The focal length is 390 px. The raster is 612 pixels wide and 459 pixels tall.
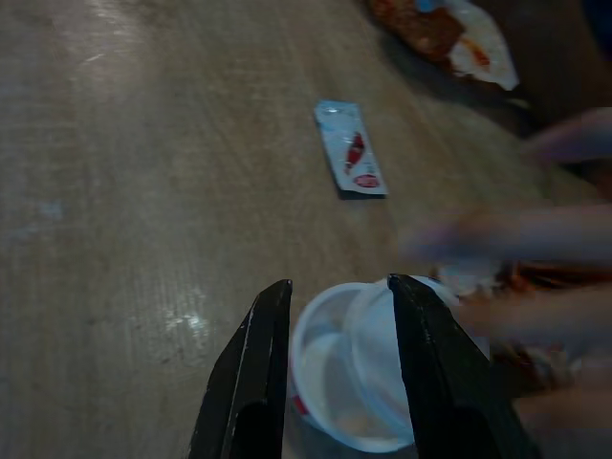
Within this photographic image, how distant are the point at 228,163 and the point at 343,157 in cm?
8.3

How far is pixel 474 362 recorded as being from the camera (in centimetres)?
7.1

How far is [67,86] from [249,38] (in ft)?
0.46

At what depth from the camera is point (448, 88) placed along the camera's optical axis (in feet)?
1.20

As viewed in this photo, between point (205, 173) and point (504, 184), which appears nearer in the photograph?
point (205, 173)

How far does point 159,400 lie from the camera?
163 millimetres

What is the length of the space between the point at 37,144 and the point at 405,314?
204 millimetres

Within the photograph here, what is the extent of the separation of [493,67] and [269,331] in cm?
38.7

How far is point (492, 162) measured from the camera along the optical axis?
33.6 cm

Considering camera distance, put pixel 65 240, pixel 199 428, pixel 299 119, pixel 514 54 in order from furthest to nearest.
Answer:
1. pixel 514 54
2. pixel 299 119
3. pixel 65 240
4. pixel 199 428

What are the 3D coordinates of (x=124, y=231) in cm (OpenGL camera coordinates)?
(-8.9, -0.3, -19.3)

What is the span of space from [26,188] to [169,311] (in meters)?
0.09

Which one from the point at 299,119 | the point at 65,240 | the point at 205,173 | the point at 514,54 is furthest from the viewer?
the point at 514,54

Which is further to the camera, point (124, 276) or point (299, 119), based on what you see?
point (299, 119)

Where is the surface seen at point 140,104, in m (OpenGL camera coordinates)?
(-0.099, 0.073, -0.234)

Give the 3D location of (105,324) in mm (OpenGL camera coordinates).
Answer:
(-87, -44, -170)

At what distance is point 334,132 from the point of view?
0.915 ft

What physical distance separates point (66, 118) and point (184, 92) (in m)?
0.07

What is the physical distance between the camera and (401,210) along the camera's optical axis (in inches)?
10.52

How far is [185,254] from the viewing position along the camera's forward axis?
0.20m

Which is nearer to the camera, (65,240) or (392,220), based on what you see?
(65,240)

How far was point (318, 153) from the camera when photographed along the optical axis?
0.871 feet

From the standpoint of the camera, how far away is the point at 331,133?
0.28 meters
